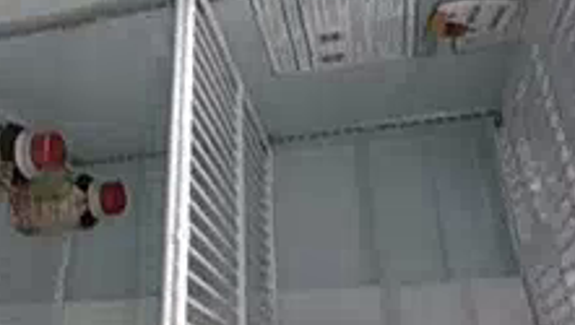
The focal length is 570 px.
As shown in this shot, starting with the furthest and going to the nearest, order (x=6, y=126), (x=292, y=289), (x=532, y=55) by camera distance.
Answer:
1. (x=292, y=289)
2. (x=532, y=55)
3. (x=6, y=126)

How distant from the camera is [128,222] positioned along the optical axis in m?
0.74

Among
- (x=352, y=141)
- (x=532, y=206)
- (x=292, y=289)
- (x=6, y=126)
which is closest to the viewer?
(x=6, y=126)

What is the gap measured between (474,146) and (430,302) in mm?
203

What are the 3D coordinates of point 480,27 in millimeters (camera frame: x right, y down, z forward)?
(176, -126, 555)

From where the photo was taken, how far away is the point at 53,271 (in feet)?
2.34

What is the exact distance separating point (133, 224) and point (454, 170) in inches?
16.12

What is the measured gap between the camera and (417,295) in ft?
2.11

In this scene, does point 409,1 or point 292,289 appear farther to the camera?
point 292,289

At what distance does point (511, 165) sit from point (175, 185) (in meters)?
0.44

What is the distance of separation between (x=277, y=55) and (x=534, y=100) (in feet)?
0.80

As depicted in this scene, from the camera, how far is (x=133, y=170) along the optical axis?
30.02 inches

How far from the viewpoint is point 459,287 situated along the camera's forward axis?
64.1cm

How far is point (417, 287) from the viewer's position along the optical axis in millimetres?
647

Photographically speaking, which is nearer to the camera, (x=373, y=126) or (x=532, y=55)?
(x=532, y=55)

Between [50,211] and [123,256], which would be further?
[123,256]

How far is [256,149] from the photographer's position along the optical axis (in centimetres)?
66.8

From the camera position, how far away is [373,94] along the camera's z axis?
0.66 metres

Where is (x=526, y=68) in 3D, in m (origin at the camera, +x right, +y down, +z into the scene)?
(0.223, -0.089, 0.570)

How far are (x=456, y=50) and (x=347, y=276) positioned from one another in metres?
0.28

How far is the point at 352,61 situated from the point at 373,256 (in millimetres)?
234

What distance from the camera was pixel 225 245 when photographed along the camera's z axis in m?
0.49

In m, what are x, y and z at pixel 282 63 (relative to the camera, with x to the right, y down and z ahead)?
(-0.007, -0.102, 0.590)
